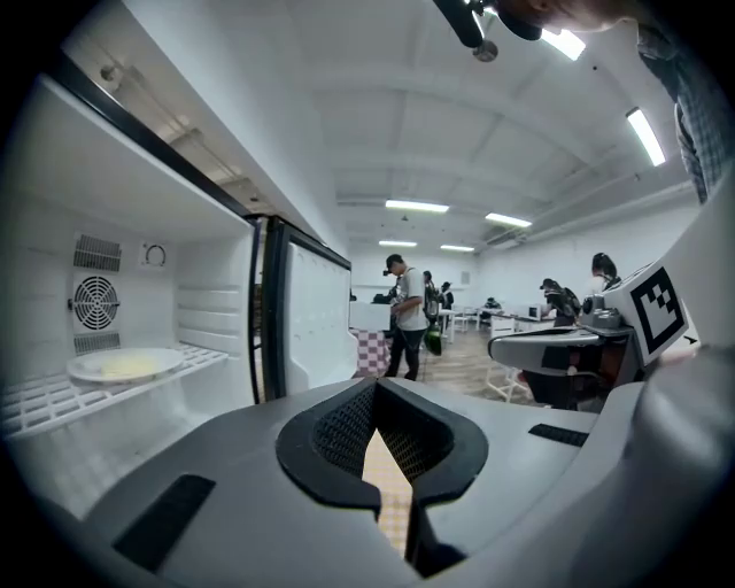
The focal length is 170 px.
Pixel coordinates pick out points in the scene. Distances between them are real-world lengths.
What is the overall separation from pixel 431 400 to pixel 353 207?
4800 millimetres

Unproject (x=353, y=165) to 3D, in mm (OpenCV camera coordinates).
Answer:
(-369, -2401, 2901)

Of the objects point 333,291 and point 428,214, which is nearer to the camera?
point 333,291

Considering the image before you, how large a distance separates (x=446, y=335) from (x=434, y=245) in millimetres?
3058

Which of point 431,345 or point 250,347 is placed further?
point 431,345

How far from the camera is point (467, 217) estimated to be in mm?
4277

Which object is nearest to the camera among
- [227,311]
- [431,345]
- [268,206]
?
[227,311]

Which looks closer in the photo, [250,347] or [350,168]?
[250,347]

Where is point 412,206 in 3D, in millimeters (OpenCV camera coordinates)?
(772, -1627, 3086)

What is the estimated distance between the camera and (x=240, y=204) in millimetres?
230

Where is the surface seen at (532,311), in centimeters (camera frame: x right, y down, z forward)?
(277.0, 36.0, 237.8)

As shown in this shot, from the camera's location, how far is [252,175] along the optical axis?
1217mm

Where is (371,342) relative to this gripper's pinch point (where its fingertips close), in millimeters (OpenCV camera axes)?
(-16, 432, 1477)

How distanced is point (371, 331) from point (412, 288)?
60.6 cm

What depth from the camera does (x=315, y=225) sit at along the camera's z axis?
8.944 ft

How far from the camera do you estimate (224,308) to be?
258 millimetres

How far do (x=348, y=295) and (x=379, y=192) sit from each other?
382.1 centimetres

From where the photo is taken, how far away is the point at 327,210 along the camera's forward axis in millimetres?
3339

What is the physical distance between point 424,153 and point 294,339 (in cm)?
347.7

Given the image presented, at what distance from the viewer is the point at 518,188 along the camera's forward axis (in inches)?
112.20

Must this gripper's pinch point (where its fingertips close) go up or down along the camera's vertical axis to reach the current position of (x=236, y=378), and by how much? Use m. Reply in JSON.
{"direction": "down", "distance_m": 0.110}

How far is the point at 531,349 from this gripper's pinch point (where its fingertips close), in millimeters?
133

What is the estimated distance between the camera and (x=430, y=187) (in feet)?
11.109

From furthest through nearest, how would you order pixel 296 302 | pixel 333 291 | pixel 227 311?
1. pixel 333 291
2. pixel 296 302
3. pixel 227 311

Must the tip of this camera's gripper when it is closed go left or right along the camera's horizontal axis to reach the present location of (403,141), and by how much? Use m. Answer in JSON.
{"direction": "right", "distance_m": 0.501}

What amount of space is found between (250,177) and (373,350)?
6.579ft

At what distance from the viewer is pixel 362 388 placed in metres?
0.092
